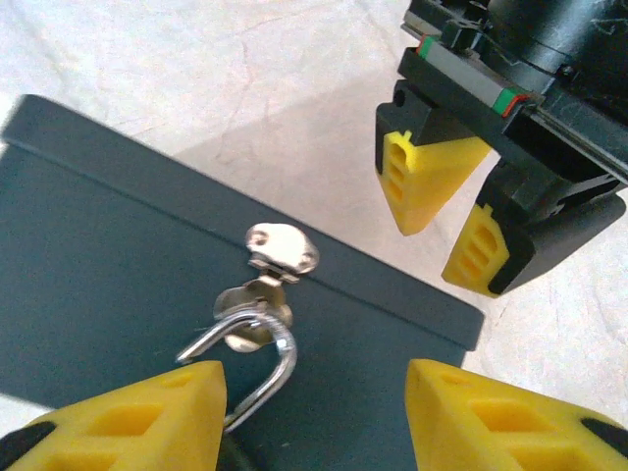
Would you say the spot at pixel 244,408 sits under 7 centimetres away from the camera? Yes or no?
No.

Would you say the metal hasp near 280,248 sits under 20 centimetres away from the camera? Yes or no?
Yes.

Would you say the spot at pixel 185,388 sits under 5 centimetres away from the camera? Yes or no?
No.

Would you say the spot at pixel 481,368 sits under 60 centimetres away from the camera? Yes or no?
Yes.

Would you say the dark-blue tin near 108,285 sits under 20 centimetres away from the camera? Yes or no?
Yes.

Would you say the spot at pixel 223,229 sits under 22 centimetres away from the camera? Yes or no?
Yes.

